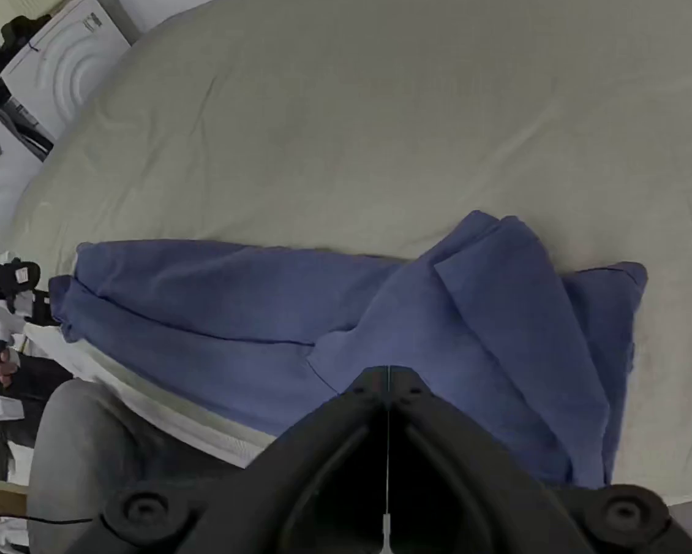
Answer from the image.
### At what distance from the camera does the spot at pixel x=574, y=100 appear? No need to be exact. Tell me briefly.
Estimated at 26 cm.

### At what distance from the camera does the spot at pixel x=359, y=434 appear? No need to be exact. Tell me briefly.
Estimated at 8 cm.

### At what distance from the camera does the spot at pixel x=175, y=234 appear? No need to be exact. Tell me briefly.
Estimated at 39 cm.

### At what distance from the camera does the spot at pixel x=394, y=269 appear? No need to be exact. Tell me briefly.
Estimated at 26 cm.

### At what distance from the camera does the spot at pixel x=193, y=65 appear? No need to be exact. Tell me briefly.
Estimated at 62 cm.

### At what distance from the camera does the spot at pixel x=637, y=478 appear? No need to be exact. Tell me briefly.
Estimated at 15 cm.

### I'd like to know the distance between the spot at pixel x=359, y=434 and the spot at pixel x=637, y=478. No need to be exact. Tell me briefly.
Approximately 22 cm.

